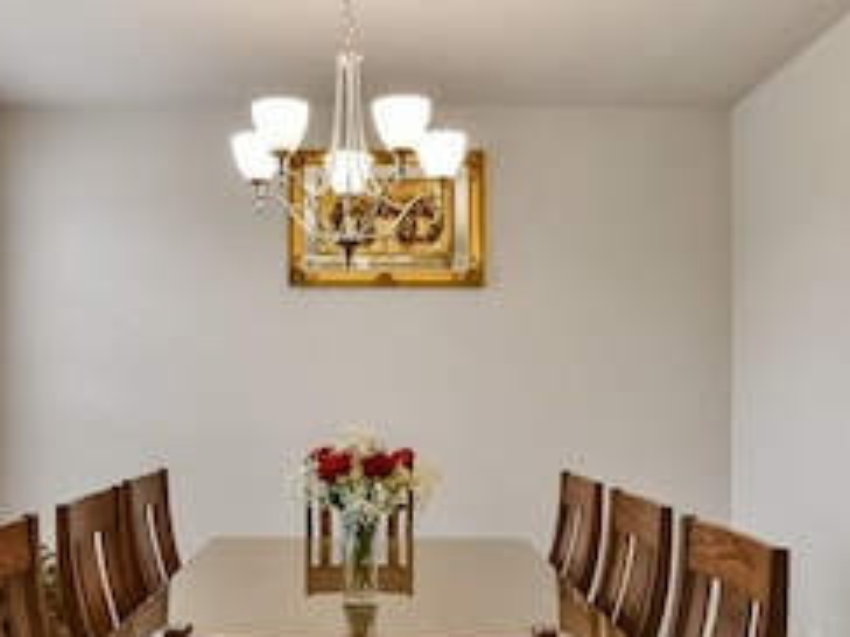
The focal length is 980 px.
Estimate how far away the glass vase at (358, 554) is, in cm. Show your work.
Edge pixels: (360, 513), (360, 607)
Real span ≈ 22.4 cm
Apparent span = 607 - 513 = 94 px
Depth = focal length · real span / apparent span = 980 · 22.4 / 94 = 233.5 cm
